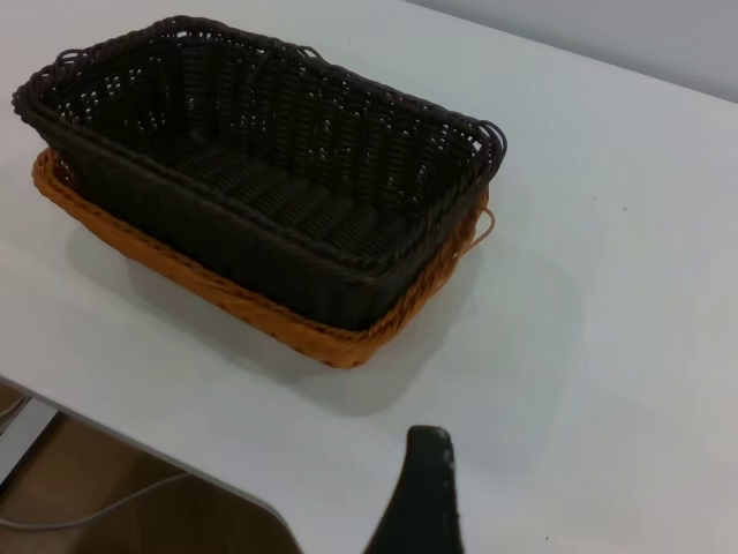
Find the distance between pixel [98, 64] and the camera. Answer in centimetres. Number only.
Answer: 52.6
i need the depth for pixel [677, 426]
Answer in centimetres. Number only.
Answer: 49.5
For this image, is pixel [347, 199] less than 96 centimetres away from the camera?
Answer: Yep.
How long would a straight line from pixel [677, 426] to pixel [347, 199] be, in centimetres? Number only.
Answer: 30.4
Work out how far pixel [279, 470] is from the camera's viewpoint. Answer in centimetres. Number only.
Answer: 47.0
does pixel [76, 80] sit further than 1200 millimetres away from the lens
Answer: Nope.
